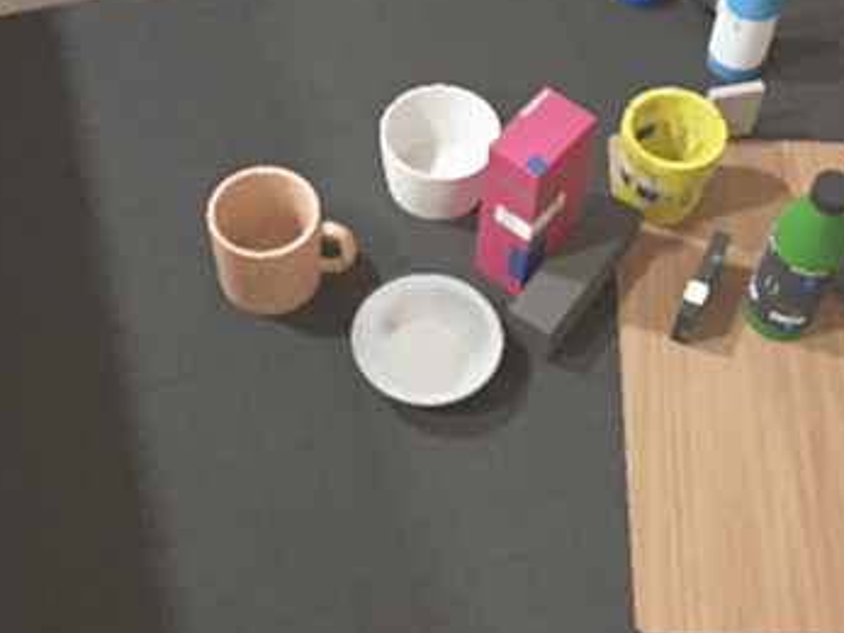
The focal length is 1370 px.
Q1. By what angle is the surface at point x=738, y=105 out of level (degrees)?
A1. 89 deg

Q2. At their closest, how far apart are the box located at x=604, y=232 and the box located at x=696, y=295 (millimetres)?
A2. 55 mm

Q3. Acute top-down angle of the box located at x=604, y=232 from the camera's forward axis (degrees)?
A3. 33 deg

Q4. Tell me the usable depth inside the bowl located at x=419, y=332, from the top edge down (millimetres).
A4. 30 mm

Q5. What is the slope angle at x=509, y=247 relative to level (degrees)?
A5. 90 deg

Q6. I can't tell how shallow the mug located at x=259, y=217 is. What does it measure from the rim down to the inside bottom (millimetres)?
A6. 74 mm

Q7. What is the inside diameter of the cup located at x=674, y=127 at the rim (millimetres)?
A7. 69 mm

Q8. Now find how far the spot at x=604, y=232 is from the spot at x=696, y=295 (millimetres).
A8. 86 mm

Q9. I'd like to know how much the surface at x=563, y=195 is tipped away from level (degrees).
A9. 90 deg

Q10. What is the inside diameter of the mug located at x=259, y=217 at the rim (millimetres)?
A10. 74 mm

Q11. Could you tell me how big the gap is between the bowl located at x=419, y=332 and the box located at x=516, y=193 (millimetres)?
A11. 35 mm

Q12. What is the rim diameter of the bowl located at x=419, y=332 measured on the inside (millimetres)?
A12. 105 mm

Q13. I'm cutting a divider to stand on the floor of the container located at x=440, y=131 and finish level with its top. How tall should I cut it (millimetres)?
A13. 60 mm

